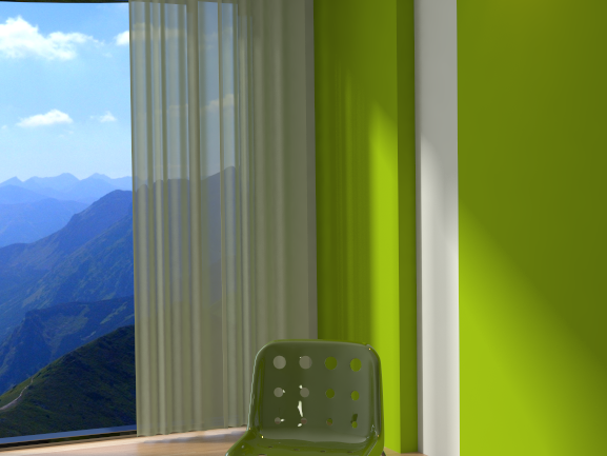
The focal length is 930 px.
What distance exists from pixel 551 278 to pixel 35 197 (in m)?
8.13

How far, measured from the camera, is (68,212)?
10792 millimetres

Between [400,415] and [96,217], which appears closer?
[400,415]

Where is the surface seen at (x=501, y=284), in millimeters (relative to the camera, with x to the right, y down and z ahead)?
(819, 237, 3976)

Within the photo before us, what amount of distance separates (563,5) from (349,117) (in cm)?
166

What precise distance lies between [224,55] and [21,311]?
655 centimetres

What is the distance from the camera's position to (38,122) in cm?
1070

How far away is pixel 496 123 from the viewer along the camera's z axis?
157 inches

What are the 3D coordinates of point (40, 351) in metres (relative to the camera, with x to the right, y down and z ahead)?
(-3.09, 1.45, 10.74)

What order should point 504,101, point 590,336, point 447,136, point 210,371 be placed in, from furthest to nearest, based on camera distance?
point 210,371 → point 447,136 → point 504,101 → point 590,336

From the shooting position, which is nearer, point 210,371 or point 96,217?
point 210,371

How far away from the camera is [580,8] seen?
3.54 m

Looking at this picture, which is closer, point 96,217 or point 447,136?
point 447,136

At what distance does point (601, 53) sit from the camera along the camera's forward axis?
3.45 meters

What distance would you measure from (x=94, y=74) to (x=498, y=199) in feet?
25.4

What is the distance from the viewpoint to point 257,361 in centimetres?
332

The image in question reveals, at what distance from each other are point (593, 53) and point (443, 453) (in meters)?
2.05

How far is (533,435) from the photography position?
3.81m

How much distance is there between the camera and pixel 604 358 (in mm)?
3462

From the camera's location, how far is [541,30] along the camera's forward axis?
3730 millimetres

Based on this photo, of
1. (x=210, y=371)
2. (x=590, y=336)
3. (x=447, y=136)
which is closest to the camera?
(x=590, y=336)

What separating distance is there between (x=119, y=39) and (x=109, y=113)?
2.85 feet

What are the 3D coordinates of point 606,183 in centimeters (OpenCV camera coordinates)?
(107, -16, 344)
